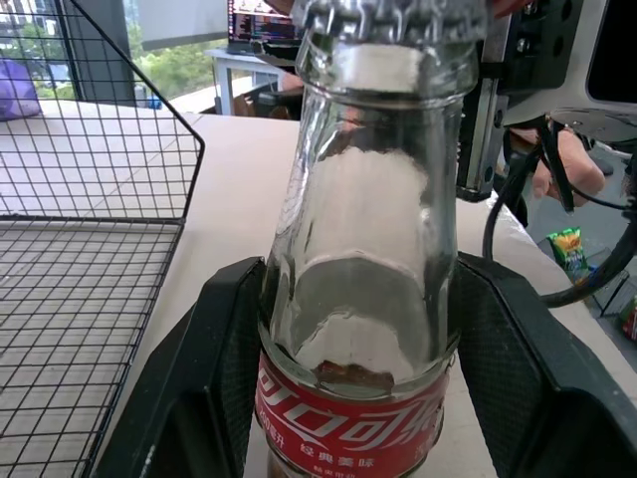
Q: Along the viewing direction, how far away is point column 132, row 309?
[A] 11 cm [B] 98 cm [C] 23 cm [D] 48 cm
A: C
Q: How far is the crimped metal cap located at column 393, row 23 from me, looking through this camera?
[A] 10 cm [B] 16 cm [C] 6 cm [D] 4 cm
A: C
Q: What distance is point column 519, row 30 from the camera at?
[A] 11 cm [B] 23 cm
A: A
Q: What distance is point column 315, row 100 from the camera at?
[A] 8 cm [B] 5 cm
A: A
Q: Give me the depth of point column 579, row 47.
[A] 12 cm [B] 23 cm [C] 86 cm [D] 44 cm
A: A
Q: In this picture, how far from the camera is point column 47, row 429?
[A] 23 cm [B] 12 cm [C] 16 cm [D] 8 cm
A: C
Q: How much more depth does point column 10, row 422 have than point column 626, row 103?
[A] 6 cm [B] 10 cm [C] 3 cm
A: A
